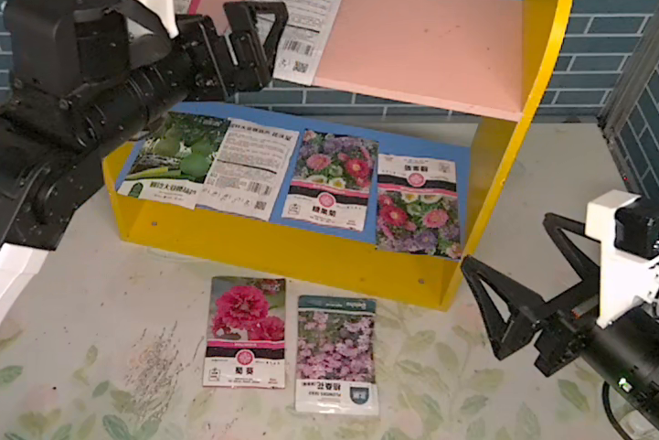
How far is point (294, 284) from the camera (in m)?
1.019
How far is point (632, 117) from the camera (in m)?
1.238
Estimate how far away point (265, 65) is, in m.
0.510
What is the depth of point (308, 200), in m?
0.936
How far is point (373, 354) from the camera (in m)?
0.942
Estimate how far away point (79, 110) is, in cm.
41.6
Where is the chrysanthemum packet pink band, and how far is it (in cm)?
(332, 177), 96.3 cm
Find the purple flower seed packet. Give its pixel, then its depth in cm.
(335, 336), 95.3 cm
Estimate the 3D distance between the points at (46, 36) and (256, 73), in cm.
16.9
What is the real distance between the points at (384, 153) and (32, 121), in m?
0.647
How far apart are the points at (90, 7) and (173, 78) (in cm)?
10.8
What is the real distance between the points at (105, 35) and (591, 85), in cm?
107.2
